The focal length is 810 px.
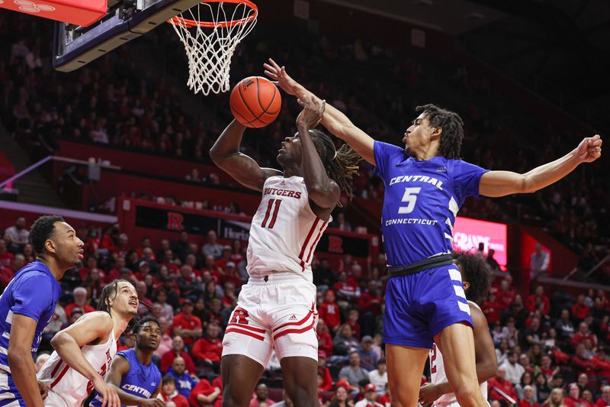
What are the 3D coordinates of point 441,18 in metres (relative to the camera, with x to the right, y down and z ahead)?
(4.96, -6.72, 29.67)

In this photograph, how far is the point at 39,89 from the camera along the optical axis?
19.1 meters

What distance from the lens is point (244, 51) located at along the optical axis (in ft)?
79.3

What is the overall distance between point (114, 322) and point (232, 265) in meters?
9.41

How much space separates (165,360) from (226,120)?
11.9 meters

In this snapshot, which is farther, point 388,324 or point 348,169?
point 348,169

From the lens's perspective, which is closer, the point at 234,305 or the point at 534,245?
the point at 234,305

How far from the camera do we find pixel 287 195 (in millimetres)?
5375

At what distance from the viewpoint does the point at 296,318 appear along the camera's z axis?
5031 millimetres

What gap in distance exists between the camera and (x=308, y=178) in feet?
16.6

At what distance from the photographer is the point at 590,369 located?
17.3 meters

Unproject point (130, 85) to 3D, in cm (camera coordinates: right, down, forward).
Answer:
(-450, -304, 2097)

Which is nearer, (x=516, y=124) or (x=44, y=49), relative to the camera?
(x=44, y=49)

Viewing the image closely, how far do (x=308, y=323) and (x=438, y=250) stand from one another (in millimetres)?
930

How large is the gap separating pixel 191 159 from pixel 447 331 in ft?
50.3

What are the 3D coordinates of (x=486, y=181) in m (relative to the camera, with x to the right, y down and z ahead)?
(1.09, -0.13, 4.90)

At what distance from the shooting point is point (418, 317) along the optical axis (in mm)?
4801

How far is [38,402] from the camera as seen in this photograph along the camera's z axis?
180 inches

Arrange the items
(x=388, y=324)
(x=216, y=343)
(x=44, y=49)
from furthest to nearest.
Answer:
(x=44, y=49) → (x=216, y=343) → (x=388, y=324)

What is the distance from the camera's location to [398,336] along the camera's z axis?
4797 mm

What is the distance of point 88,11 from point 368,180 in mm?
17190

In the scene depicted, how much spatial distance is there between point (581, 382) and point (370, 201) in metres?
7.50

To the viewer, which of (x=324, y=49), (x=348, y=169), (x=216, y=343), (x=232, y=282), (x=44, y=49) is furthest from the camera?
(x=324, y=49)
